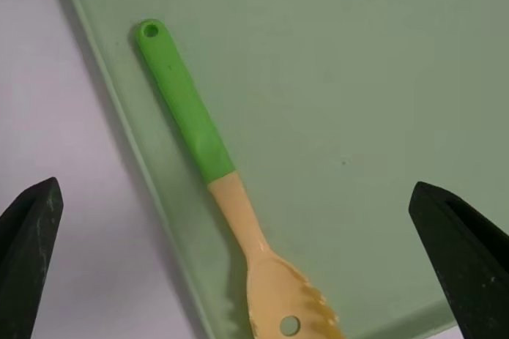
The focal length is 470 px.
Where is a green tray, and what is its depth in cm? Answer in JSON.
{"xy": [449, 64], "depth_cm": 22.4}
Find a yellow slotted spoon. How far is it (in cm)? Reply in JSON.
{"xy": [299, 337], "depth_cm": 21.7}
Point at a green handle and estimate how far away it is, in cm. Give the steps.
Pixel: (152, 36)
Opposite edges: (144, 21), (221, 177)
Size in the image = √((221 - 144)² + (177 - 21)²) = 174 px
True size ≈ 7.7 cm
Distance = focal length · true size / size in the image = 470 · 7.7 / 174 = 20.8 cm
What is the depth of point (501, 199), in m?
0.23
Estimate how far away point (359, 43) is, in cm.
22.2
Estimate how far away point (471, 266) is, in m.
0.10
